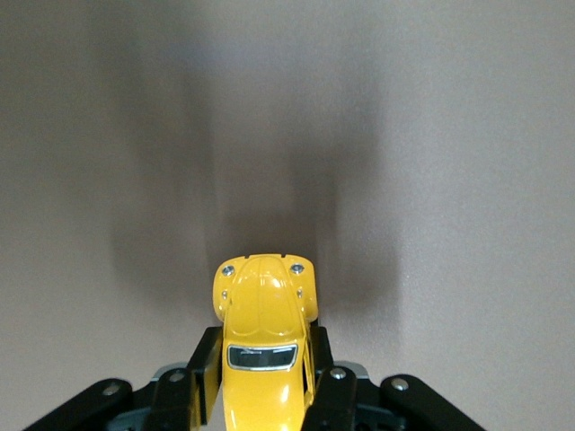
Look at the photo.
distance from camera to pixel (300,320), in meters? Looks like 0.134 meters.
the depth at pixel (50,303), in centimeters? Pixel (50,303) sits about 17.8 centimeters away.
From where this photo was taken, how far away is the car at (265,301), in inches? Somewhere near 5.3 inches.
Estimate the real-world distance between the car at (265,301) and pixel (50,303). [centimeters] My estimate is 12.3 centimeters.
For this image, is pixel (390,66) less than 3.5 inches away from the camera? No.
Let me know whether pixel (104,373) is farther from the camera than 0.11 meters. Yes.
